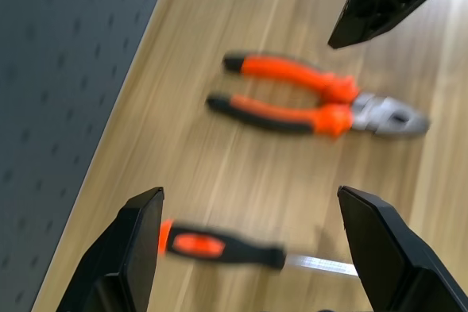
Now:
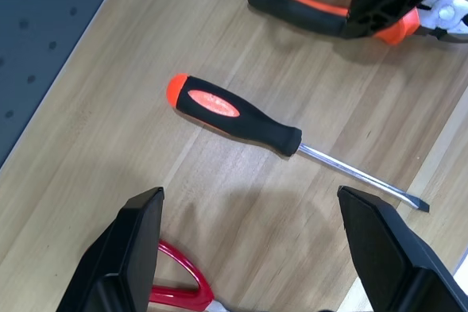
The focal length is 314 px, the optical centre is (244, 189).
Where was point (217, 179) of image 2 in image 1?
[219, 307]
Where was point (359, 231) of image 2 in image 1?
on the gripper
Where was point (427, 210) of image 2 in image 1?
hidden
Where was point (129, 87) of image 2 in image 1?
hidden
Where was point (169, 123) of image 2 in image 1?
[163, 264]
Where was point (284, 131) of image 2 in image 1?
[269, 249]
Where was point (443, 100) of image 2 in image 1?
[403, 182]
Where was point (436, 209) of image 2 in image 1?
hidden
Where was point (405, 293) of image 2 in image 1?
on the gripper
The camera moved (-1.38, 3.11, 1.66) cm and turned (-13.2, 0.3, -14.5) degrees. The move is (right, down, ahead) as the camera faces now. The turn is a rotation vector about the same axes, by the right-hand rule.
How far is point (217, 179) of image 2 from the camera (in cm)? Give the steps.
In image 1: (219, 307)
Lens distortion: small
Corrected for the turn = (219, 307) rotated by (13.2, -0.3, 14.5) degrees = (200, 221)
Disparity in y = 221 - 179 = 42 px
Pixels from centre = 221 - 189 = 32 px
Depth = (focal length * move down - pixels from centre * move ahead) / disparity = (314 * 3.11 - 32 * 1.66) / 42 = (976.54 - 53.12) / 42 = 923.42 / 42 = 22.0 cm
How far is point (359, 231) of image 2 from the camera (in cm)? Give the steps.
In image 1: it moves with the camera, so can't triangulate
Depth ~ 11.6 cm
